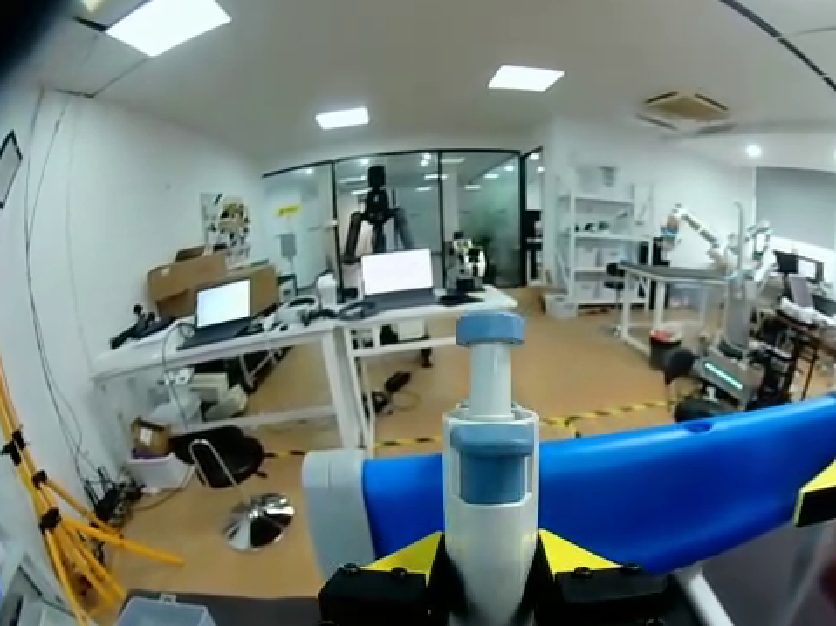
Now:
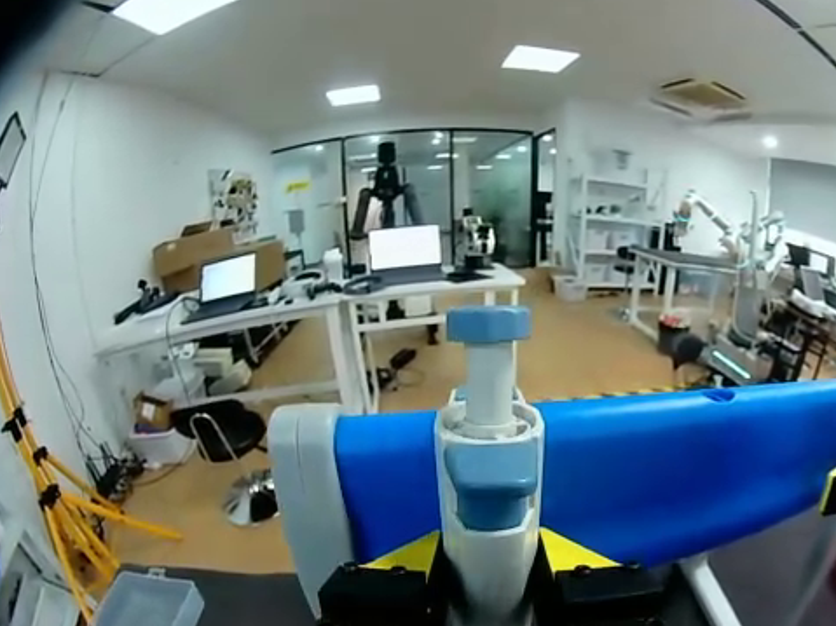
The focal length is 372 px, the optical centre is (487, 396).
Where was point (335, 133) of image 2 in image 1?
[326, 156]
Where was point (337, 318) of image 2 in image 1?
[332, 343]
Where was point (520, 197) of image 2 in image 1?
[509, 217]
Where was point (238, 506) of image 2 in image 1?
[238, 531]
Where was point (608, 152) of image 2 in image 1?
[594, 169]
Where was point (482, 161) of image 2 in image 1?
[471, 181]
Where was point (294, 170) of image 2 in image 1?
[284, 193]
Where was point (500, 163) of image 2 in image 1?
[488, 182]
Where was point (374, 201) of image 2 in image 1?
[365, 225]
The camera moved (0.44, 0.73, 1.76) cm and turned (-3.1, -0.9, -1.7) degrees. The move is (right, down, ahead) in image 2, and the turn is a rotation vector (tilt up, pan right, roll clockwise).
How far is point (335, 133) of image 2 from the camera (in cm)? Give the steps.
In image 1: (326, 156)
Lens distortion: too large to triangulate
Depth ≈ 406.0 cm
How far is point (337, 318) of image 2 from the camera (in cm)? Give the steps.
In image 1: (332, 343)
Lens distortion: too large to triangulate
Depth ≈ 146.1 cm
